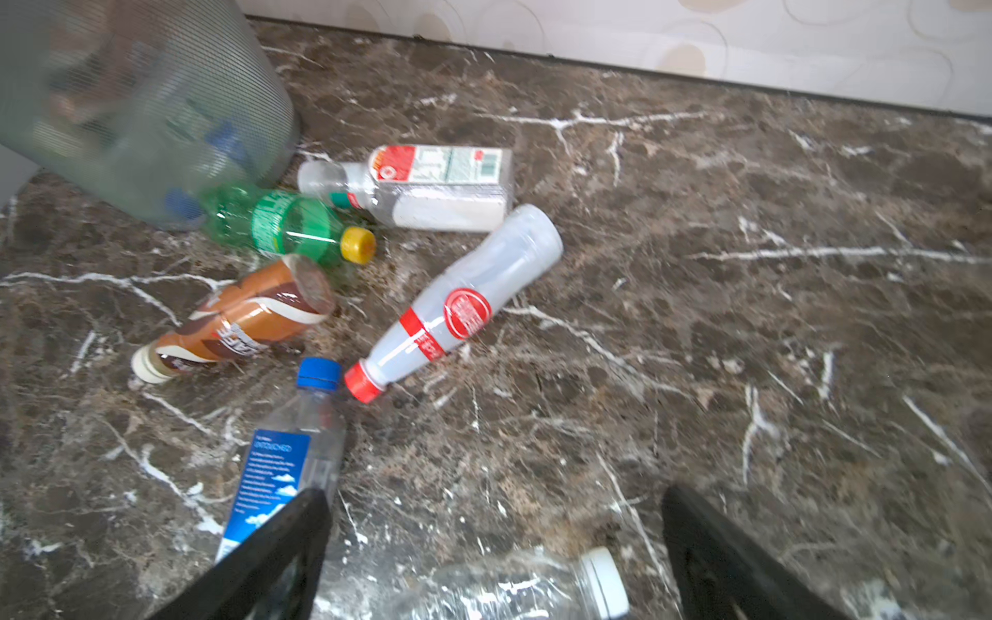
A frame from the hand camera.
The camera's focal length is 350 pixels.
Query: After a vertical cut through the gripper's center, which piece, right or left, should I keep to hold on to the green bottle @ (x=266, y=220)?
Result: Left.
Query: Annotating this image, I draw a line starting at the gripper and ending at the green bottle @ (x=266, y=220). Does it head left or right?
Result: Left.
